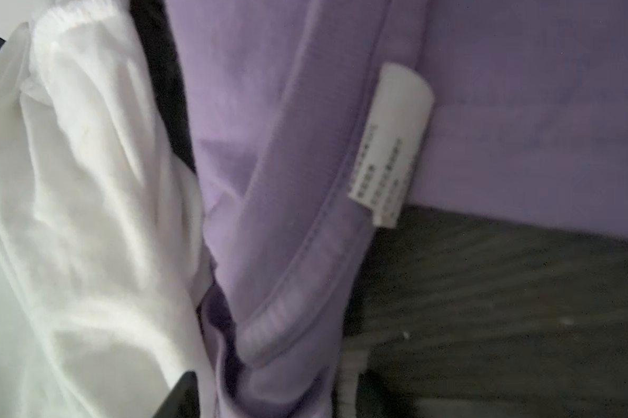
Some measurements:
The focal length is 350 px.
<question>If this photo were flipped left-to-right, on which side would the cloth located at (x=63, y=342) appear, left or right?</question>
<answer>right</answer>
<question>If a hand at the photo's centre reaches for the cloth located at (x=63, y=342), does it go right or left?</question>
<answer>left</answer>
